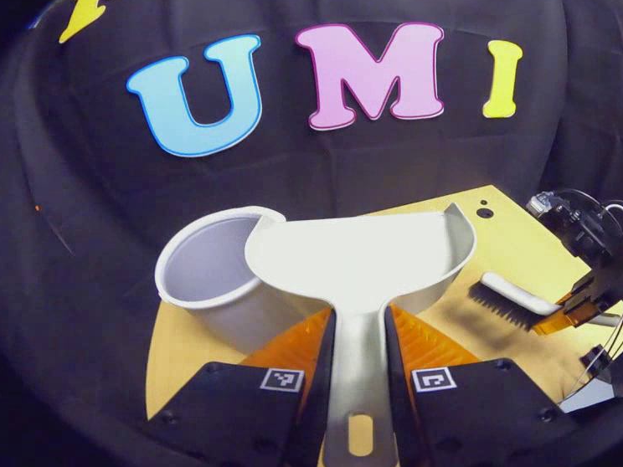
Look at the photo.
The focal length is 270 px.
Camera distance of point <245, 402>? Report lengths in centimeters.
I'd say 6.5 centimeters.
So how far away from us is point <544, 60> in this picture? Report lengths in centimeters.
It's roughly 43.9 centimeters from the lens.
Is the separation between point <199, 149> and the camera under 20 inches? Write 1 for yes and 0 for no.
0
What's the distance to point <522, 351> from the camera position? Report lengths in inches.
Maybe 12.8 inches.
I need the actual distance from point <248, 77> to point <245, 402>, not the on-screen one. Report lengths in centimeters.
That's roughly 66.2 centimeters.
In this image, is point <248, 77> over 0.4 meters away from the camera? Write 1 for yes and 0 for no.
1
